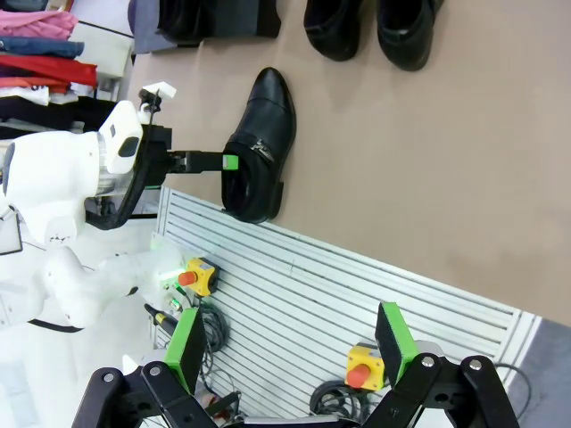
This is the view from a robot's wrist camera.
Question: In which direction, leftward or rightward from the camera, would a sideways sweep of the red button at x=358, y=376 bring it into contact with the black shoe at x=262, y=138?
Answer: leftward

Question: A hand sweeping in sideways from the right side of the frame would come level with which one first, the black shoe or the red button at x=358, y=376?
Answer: the red button

